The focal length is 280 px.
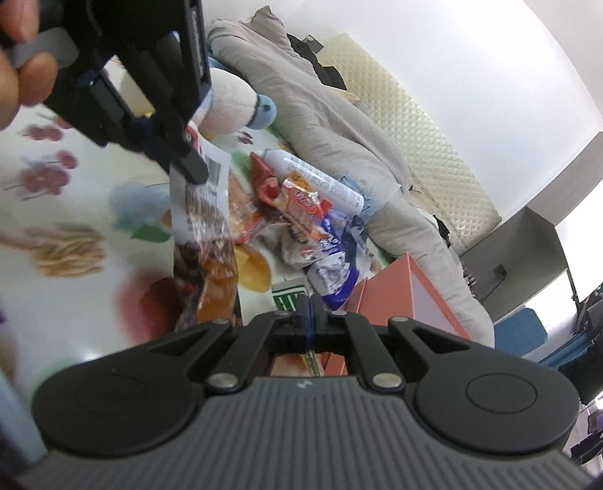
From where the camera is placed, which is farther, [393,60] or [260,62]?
[393,60]

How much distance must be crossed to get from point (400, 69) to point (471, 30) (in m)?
0.732

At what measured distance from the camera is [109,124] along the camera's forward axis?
12.1 cm

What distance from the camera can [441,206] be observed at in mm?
1828

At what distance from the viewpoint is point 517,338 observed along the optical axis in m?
1.302

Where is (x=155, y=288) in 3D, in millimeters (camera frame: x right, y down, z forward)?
(-123, 45, 204)

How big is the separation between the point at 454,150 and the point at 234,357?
205.8cm

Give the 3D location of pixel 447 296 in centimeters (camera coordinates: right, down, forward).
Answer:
(40.9, 18.2, 72.3)

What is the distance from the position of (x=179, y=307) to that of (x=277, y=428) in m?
0.198

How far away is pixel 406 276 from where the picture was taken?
0.362m

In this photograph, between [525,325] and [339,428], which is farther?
[525,325]

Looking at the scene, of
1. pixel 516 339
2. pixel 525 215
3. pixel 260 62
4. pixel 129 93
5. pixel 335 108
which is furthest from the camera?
pixel 525 215

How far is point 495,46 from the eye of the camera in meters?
1.403

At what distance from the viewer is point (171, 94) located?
0.115 metres

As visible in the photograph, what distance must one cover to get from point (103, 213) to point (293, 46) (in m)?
1.540

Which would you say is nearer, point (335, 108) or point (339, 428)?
point (339, 428)

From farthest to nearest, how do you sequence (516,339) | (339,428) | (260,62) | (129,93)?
(516,339), (260,62), (129,93), (339,428)

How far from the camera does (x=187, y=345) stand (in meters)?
0.075

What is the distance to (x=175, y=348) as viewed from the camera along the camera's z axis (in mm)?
71

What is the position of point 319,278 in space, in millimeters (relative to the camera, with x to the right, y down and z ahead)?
(20, 63, 388)

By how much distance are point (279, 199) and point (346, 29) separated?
203.3cm

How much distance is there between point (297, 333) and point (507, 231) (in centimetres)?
226.3

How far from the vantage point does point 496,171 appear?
170.4cm
